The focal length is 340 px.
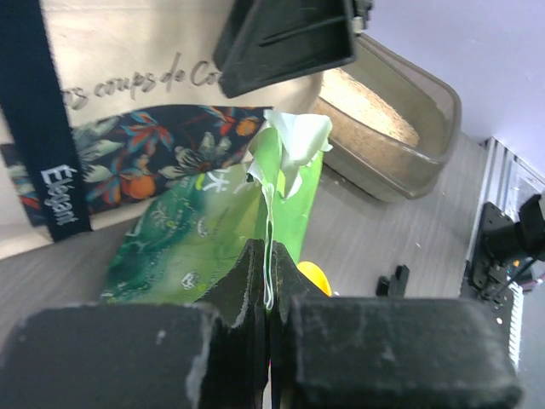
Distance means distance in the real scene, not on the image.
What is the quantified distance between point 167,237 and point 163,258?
1.9cm

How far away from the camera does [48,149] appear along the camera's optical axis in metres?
0.24

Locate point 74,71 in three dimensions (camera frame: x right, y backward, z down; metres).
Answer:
(-0.133, -0.222, -0.091)

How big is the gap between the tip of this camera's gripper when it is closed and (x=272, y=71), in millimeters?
111

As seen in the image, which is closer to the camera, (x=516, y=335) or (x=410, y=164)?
(x=410, y=164)

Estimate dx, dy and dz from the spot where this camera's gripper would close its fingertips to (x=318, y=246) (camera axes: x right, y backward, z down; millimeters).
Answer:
(68, -326, 39)

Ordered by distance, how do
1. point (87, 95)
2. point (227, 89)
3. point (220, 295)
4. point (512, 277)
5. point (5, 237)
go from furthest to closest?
1. point (512, 277)
2. point (5, 237)
3. point (87, 95)
4. point (227, 89)
5. point (220, 295)

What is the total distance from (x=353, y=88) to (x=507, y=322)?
19.36 inches

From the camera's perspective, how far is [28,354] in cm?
3.1

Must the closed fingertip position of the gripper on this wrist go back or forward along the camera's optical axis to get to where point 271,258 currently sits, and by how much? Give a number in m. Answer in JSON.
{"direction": "back", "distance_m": 0.033}

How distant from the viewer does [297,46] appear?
194 mm

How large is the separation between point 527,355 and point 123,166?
0.66 m

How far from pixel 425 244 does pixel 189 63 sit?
467 millimetres

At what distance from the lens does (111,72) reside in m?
0.24

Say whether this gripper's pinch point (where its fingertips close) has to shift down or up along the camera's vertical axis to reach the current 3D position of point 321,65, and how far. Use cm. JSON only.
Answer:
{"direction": "up", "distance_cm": 10.1}

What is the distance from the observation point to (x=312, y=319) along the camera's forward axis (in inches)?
1.31

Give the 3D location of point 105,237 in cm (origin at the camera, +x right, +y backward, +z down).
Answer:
(-18.8, -37.1, 3.5)

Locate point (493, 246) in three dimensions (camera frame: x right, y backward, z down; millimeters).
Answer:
(387, -582, 71)

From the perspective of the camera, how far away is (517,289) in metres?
0.60

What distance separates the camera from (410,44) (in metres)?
0.71

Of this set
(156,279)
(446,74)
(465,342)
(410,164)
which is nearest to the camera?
(465,342)

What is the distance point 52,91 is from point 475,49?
753 mm

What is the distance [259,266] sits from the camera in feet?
0.35

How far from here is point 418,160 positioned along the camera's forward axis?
0.46 m

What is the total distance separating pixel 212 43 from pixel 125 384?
0.28 metres

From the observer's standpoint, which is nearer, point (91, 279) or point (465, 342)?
point (465, 342)

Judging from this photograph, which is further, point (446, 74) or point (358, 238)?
point (446, 74)
